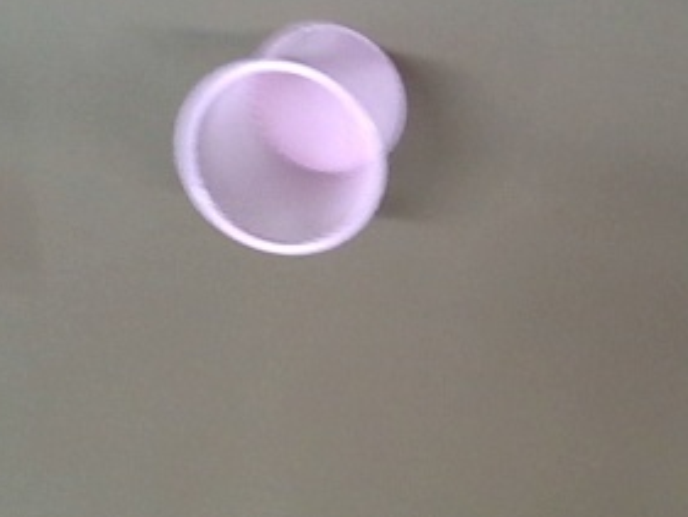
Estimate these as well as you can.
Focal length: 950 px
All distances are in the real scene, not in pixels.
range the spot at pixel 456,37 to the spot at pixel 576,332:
18.1 centimetres.
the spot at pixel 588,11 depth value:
46.0 centimetres.
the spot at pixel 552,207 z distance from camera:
50.6 centimetres.
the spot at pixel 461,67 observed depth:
48.5 centimetres.
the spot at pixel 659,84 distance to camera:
46.7 centimetres.
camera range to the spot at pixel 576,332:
53.5 centimetres.
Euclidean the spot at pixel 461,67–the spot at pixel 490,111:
2.8 centimetres.
